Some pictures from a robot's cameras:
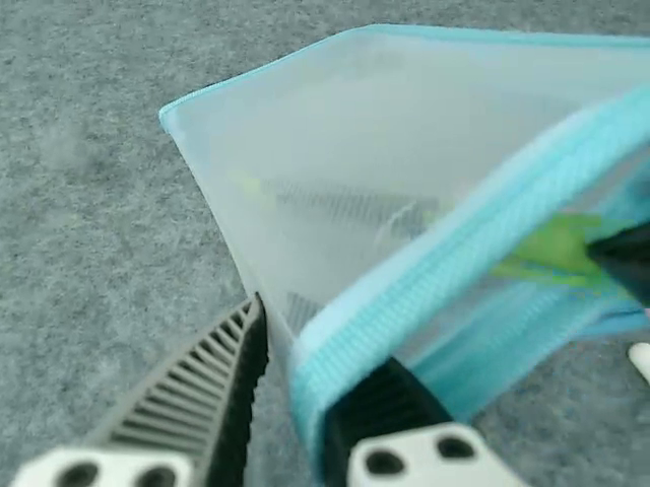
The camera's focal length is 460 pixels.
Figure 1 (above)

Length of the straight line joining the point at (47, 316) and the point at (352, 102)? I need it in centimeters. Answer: around 17.6 cm
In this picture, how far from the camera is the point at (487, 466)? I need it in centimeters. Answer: around 7.2 cm
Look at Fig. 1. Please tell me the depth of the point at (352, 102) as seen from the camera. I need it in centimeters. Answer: around 24.1 cm
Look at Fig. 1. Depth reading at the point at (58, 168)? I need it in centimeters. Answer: around 22.6 cm
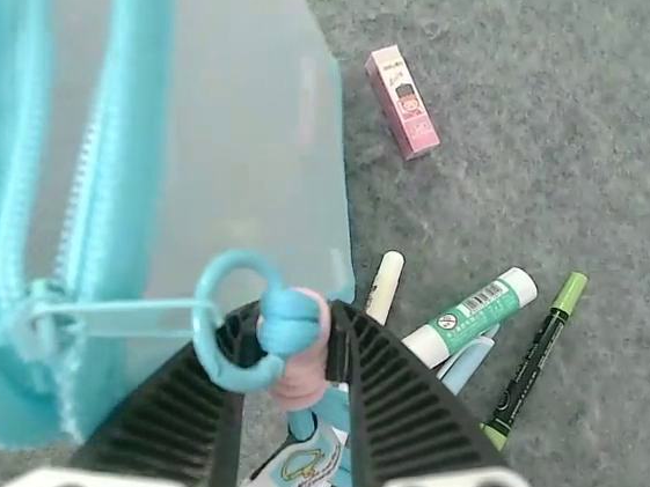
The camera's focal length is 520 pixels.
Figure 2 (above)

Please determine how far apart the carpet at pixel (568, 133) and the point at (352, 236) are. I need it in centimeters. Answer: around 14.7 cm
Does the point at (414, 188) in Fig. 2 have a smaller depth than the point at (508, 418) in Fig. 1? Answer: nope
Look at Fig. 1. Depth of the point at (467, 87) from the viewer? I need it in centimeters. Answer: around 24.3 cm
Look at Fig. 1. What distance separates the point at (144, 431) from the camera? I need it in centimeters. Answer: around 8.0 cm
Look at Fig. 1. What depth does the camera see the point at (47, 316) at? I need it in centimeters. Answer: around 19.5 cm
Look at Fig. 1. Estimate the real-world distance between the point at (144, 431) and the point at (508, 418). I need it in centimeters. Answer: around 14.5 cm
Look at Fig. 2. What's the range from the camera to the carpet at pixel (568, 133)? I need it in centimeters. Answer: around 30.6 cm
